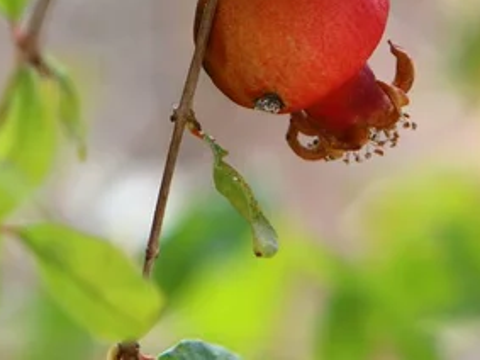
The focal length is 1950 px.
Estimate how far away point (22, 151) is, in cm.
47.2
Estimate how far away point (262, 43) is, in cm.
36.1
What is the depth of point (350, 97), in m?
0.38
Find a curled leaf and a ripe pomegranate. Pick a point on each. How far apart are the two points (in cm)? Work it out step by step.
Curled leaf: pixel (243, 201), depth ≈ 35.5 cm
Ripe pomegranate: pixel (307, 39), depth ≈ 36.3 cm
Offset in the image plane ≈ 3.1 cm
Depth offset = 36.3 - 35.5 = 0.8 cm
Straight-line distance = √(offset in the image plane² + depth offset²) = √(3.1² + 0.8²) = 3.2 cm
